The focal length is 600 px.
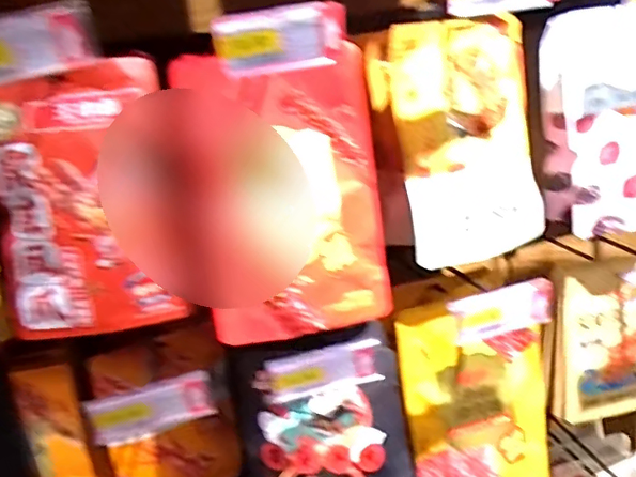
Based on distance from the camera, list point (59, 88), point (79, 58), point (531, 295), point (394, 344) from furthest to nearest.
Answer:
point (394, 344), point (531, 295), point (59, 88), point (79, 58)

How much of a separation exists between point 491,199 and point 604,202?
0.138m

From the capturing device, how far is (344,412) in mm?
607

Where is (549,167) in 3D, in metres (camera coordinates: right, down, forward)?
(0.262, -0.080, 0.679)

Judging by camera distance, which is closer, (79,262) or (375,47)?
(79,262)

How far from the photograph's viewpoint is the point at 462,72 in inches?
23.64

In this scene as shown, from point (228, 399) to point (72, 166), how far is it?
34.2cm

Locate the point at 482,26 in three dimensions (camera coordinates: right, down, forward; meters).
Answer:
(0.171, -0.221, 0.625)

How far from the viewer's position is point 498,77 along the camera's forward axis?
62.8 centimetres

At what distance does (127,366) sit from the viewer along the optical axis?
67.9 cm

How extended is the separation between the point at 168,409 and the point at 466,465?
35.8 cm

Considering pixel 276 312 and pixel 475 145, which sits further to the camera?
pixel 475 145

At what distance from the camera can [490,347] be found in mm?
672

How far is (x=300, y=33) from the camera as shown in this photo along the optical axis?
1.510ft

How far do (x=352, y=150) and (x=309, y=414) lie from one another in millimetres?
268

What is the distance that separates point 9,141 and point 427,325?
44.7 centimetres

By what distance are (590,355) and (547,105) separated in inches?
11.71

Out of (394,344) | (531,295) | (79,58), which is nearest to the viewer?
(79,58)

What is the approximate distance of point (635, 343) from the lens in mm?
723

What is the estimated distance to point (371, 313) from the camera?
56.2 cm

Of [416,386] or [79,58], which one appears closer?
[79,58]

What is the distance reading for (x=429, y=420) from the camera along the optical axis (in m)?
0.682

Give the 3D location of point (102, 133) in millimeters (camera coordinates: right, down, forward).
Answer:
(-198, -97, 549)
